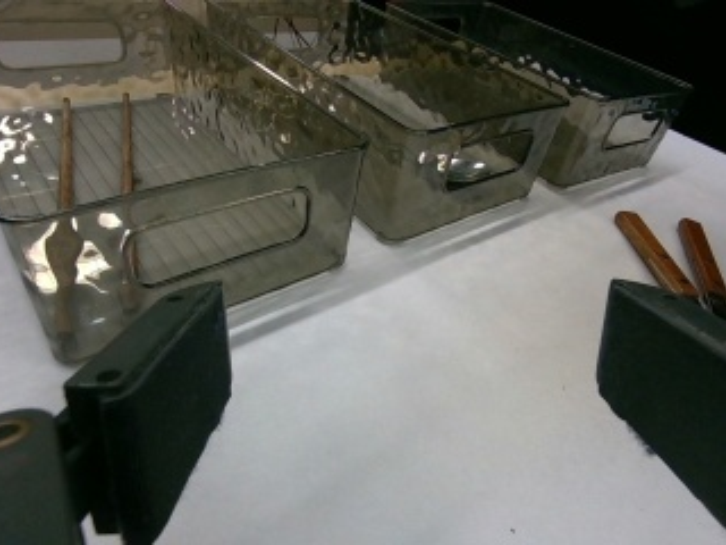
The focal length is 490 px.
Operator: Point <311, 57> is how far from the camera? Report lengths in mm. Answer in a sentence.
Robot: The distance from the camera to point <311, 57> is 493 millimetres.
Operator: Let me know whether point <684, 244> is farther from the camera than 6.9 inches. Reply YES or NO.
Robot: YES.
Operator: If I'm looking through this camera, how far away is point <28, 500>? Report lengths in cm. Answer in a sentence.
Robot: In this image, the depth of point <28, 500> is roughly 4.7 centimetres.
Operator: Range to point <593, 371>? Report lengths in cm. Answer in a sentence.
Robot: The distance from the camera to point <593, 371> is 25.0 centimetres.
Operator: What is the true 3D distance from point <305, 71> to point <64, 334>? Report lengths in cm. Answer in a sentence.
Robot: In the real scene, point <305, 71> and point <64, 334> are separated by 20.7 centimetres, point to point.
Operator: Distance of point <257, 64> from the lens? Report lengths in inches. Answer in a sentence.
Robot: From the viewpoint of this photo, point <257, 64> is 11.6 inches away.
